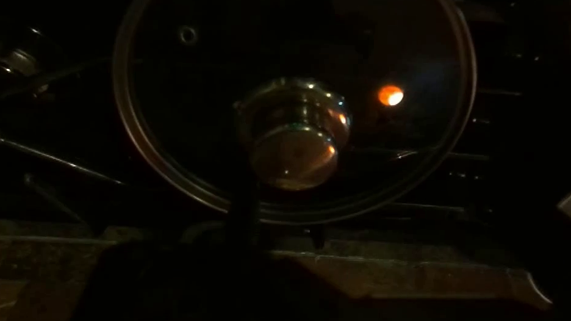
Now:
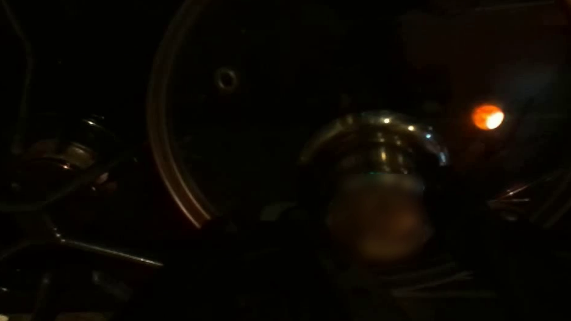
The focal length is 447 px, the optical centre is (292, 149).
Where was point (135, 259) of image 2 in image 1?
[69, 165]
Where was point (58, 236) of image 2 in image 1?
out of view
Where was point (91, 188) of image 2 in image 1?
[32, 95]
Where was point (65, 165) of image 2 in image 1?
[8, 69]
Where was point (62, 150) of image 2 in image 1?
[5, 54]
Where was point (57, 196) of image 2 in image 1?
[1, 96]
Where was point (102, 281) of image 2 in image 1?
[33, 183]
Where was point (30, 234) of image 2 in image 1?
out of view
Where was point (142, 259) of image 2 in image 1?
[76, 167]
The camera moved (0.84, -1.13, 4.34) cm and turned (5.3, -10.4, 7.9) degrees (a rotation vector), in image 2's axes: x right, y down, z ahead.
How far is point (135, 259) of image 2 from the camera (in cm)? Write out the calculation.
Match in image 1: (69, 165)
Lens distortion: small
Corrected for the turn = (69, 165) rotated by (-5.3, 10.4, -7.9) degrees = (168, 228)
Parallax in x = 168 - 135 = 33 px
Pixels from centre = 168 - 292 = -124 px
Depth = (focal length * move right - pixels from centre * move ahead) / parallax = (447 * 0.84 - (-124) * 4.34) / 33 = (375.48 - (-538.16)) / 33 = 913.64 / 33 = 27.7 cm
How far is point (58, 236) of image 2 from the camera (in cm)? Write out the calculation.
Match in image 1: out of view, so can't triangulate
Estimated depth ≈ 26.8 cm
